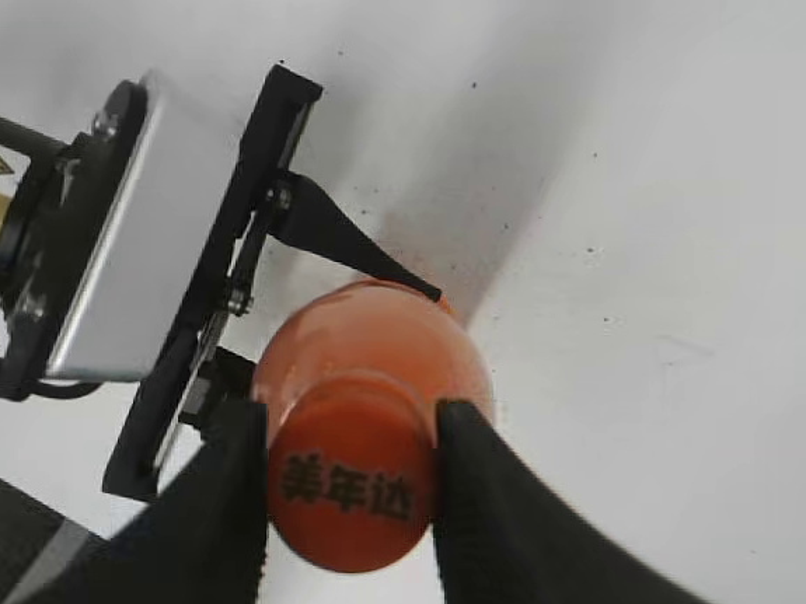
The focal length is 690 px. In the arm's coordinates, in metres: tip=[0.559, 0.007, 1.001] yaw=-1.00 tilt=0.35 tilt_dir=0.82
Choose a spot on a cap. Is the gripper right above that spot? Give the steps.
Cap: at (353, 485)
Spot straight below the gripper: (354, 454)
Gap right in the image ≈ 0.000 m
Gap up in the image ≈ -0.002 m
Image right, in the arm's axes = (cos(yaw), sin(yaw)) = (cos(-1.00), sin(-1.00)) = (0.540, -0.841)
Image up, in the arm's axes = (-sin(yaw), cos(yaw)) = (0.841, 0.540)
Move = gap right × image right + gap up × image up = 0.000 × (0.540, -0.841) + (-0.002) × (0.841, 0.540) = (-0.002, -0.001) m
Goal = tip + move = (0.559, 0.007) + (-0.002, -0.001) = (0.557, 0.006) m
Length of the move = √((-0.002)² + (-0.001)²) = 0.002 m
Lined up (within 0.02 m)? 0.002 < 0.02, so yes
